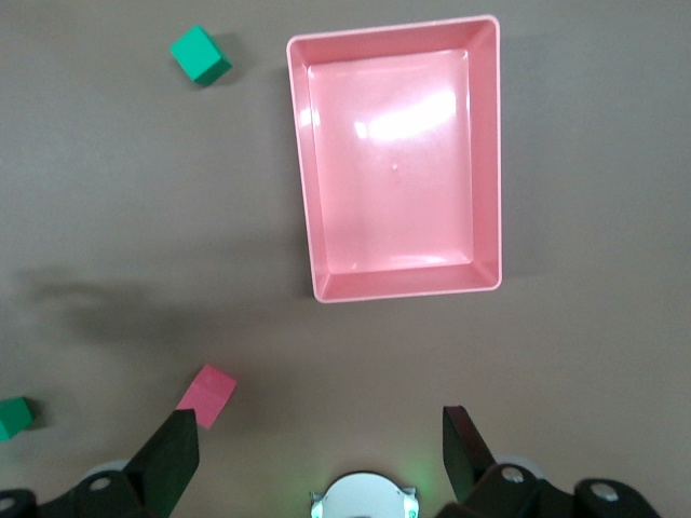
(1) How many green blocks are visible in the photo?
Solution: Two green blocks
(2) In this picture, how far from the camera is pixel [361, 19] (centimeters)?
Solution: about 55.4 cm
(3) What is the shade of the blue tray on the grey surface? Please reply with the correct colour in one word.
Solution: Pink
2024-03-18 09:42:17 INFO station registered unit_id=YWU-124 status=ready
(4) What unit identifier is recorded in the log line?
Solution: The unit identifier recorded in the log line is YWU-124.
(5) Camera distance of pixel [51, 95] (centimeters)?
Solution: about 58.8 cm
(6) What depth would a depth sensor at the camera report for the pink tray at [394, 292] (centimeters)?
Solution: about 55.0 cm
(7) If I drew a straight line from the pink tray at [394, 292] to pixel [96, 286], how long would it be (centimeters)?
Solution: about 47.1 cm
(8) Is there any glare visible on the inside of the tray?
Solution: Yes, a bright reflection of light is visible on the inner surface of the tray.
